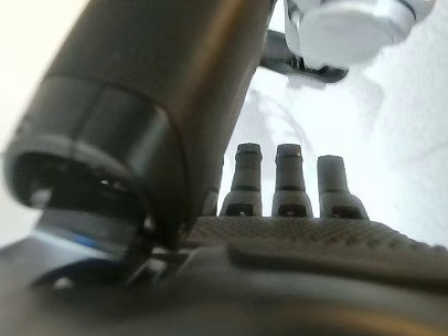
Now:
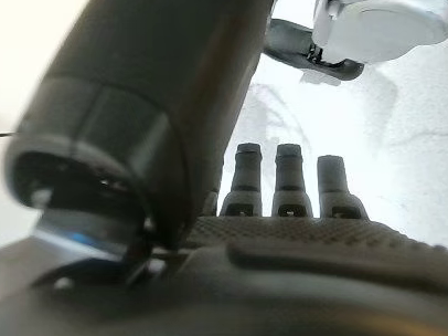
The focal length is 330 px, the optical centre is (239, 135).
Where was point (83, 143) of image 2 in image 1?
on the gripper
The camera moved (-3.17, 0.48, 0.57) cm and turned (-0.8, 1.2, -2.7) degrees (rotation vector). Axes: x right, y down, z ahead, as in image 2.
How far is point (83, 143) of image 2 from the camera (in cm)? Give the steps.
In image 1: it moves with the camera, so can't triangulate
Depth ≈ 4.7 cm
